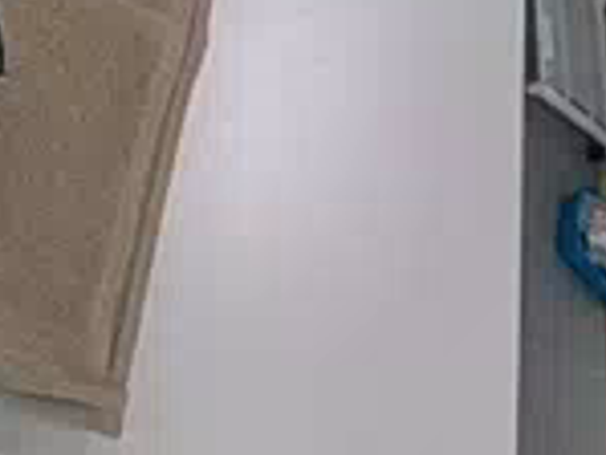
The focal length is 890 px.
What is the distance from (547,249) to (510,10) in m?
1.61

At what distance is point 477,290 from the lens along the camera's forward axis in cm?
55.1

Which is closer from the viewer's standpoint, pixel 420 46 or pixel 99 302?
pixel 99 302

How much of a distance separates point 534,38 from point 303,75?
2.01 meters

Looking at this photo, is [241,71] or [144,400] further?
[241,71]

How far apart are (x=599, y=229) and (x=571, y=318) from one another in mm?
248

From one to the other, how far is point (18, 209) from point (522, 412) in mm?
1772

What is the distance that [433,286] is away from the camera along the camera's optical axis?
1.712 ft

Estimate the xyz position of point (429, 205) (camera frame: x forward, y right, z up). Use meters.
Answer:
(0.542, 0.078, 0.013)

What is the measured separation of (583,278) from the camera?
7.535ft

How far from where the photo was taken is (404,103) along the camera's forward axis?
555 mm

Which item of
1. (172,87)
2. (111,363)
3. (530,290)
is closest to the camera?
(111,363)

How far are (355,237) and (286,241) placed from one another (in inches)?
2.07

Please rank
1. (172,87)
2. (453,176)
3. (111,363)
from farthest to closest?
(453,176) → (172,87) → (111,363)

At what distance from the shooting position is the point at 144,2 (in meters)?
0.43

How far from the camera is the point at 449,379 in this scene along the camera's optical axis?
508 mm

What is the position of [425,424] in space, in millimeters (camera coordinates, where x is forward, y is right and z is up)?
(483, 68, -110)

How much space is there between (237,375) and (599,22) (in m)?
2.52

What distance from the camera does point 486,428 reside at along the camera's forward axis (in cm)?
51.9

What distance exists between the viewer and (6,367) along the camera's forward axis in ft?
1.07

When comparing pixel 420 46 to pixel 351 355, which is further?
pixel 420 46

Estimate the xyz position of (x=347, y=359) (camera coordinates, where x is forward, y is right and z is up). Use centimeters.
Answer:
(45.6, 2.4, -6.9)

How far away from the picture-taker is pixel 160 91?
0.42m
